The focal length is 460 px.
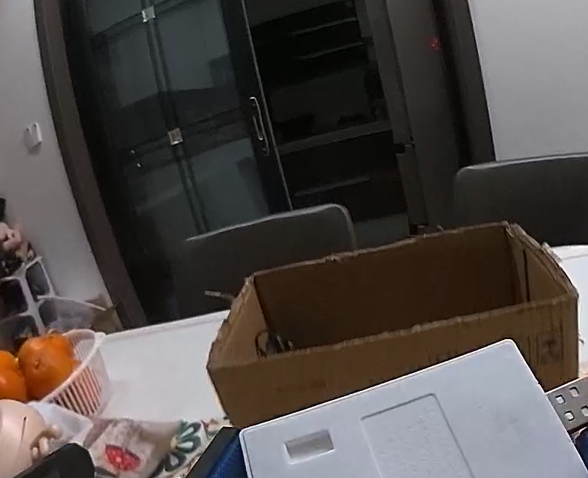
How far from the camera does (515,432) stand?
0.090m

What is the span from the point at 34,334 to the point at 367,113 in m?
2.571

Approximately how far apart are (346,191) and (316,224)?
2.693m

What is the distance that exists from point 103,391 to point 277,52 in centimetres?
287.5

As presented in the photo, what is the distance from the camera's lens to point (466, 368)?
104mm

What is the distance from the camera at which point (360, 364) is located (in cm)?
25.4

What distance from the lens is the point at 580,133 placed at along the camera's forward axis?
1.275m

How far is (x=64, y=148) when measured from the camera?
1684mm

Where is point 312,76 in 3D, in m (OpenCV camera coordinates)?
(0.085, -1.187, 3.246)

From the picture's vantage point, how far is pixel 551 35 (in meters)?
1.205

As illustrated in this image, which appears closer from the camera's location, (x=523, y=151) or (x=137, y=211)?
(x=523, y=151)

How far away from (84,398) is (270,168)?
47.12 inches

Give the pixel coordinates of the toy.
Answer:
(1, 458)

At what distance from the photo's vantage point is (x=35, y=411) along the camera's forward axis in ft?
0.507

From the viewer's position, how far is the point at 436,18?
143.8 cm

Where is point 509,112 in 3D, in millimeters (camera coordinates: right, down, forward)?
(655, -423, 1314)

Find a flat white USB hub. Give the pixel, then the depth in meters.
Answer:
[417, 473], 0.090 meters

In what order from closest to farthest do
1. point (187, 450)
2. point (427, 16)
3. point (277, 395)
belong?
1. point (277, 395)
2. point (187, 450)
3. point (427, 16)

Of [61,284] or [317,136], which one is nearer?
[61,284]

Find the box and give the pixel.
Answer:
(398, 330)
